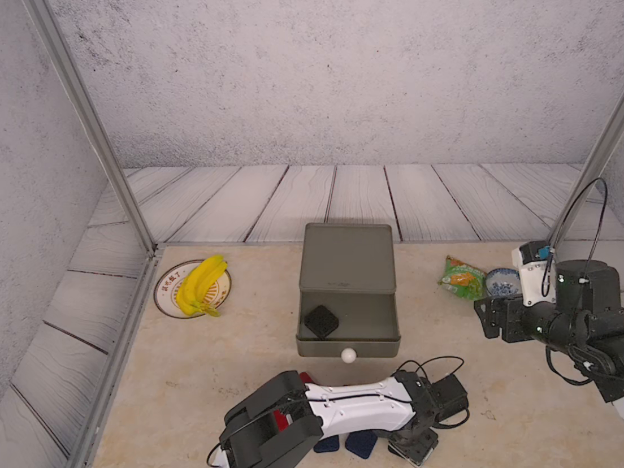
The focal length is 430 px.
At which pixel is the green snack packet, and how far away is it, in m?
(467, 281), 1.089 m
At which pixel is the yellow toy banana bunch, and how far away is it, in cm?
(192, 296), 105.1 cm
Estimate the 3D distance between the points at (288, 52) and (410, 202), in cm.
49.3
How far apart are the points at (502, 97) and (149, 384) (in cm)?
101.6
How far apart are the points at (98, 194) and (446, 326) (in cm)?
90.2
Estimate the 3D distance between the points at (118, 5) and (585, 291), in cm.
93.4
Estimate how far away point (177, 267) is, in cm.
116.2
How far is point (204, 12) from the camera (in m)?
0.822
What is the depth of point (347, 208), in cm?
118.2
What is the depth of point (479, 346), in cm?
102.4
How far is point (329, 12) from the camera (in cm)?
82.5
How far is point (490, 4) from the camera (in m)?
0.814
